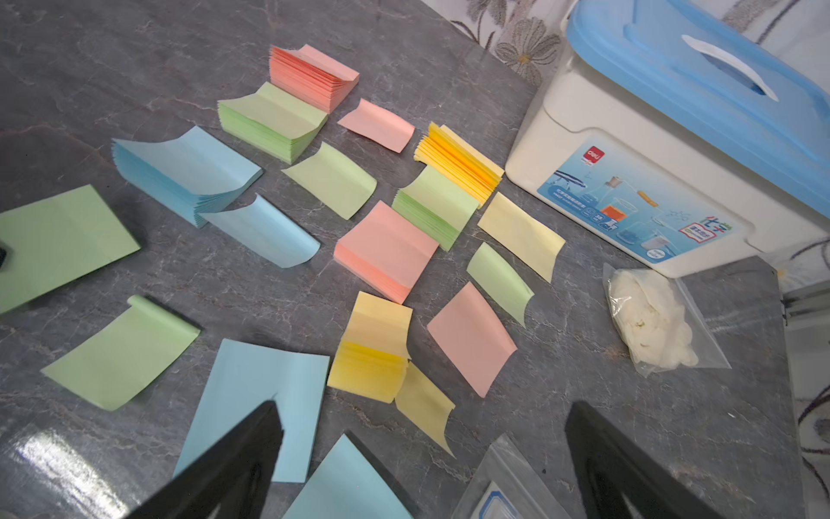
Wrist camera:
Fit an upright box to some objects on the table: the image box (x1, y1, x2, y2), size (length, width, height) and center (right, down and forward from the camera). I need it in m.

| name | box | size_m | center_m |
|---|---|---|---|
| yellow sticky note | [327, 342, 408, 403] | [0.053, 0.027, 0.050] | [-0.039, 0.085, 0.233] |
| blue sticky note | [112, 126, 262, 227] | [0.087, 0.083, 0.035] | [-0.207, -0.080, 0.276] |
| pink sticky note | [334, 201, 438, 304] | [0.080, 0.078, 0.031] | [-0.027, -0.009, 0.295] |
| green sticky note | [218, 83, 328, 164] | [0.089, 0.081, 0.027] | [-0.156, -0.147, 0.330] |
| green sticky note | [392, 166, 479, 250] | [0.084, 0.078, 0.032] | [0.026, -0.060, 0.335] |

